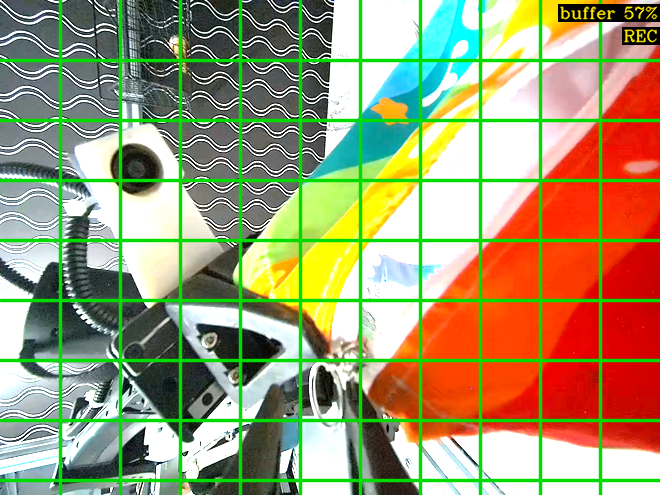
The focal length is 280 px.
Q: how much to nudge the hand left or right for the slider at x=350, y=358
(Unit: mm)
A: 12 mm right
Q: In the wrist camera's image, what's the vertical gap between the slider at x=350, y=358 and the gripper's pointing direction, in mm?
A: 21 mm up
